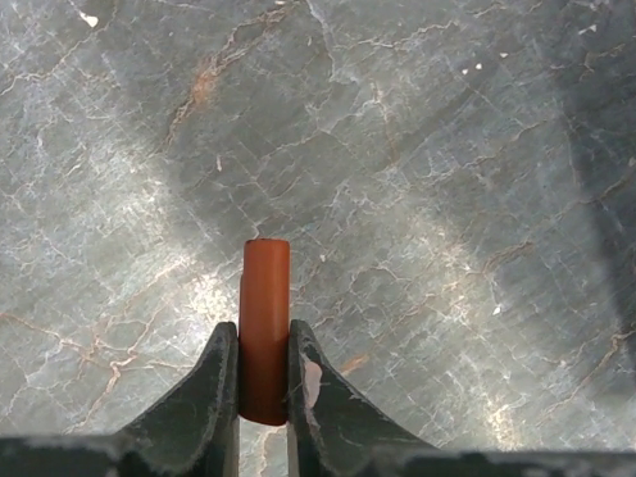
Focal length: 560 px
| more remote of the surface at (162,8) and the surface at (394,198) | surface at (394,198) |
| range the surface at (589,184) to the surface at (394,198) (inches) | 4 |
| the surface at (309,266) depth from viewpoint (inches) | 11 |
